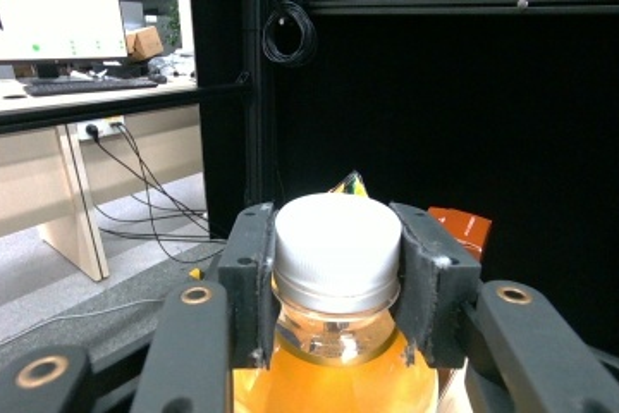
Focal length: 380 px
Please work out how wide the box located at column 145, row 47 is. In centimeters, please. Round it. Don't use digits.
fourteen centimetres
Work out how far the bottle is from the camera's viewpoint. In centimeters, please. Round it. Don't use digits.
eight centimetres
